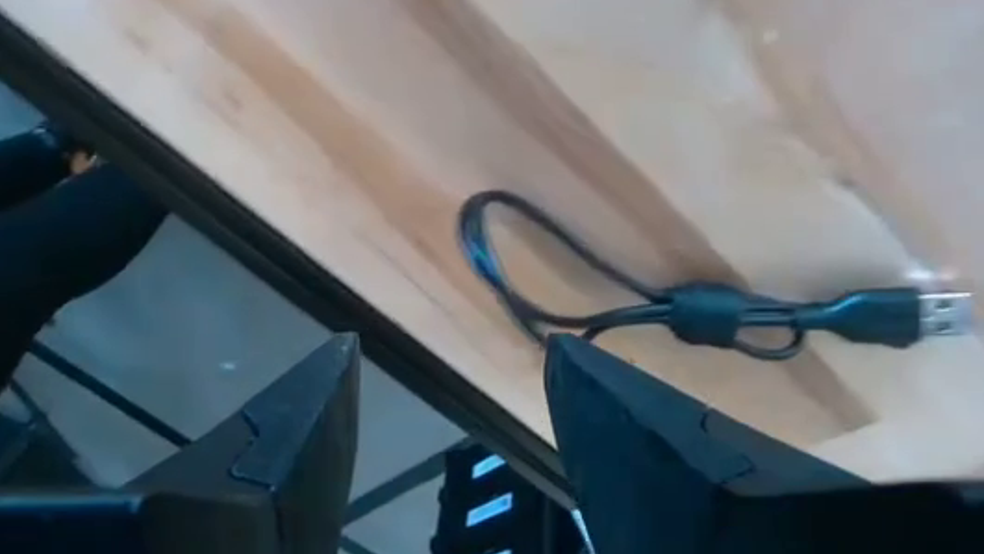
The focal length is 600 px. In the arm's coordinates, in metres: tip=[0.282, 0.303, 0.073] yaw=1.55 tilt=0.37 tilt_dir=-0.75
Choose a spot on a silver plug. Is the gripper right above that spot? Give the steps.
Silver plug: at (925, 310)
Where the gripper would land: (515, 150)
Gap right in the picture ~ 0.126 m
Gap up in the picture ~ -0.038 m
Picture right, in the arm's axes = (cos(yaw), sin(yaw)) = (cos(1.55), sin(1.55)) = (0.021, 1.000)
Picture up, in the arm's axes = (-sin(yaw), cos(yaw)) = (-1.000, 0.021)
Move = gap right * picture right + gap up * picture up = 0.126 * (0.021, 1.000) + (-0.038) * (-1.000, 0.021) = (0.041, 0.125) m
Goal = tip + move = (0.282, 0.303) + (0.041, 0.125) = (0.323, 0.428) m
Length of the move = sqrt(0.041**2 + 0.125**2) = 0.132 m
Lined up (within 0.02 m)? 0.132 >= 0.02, so no
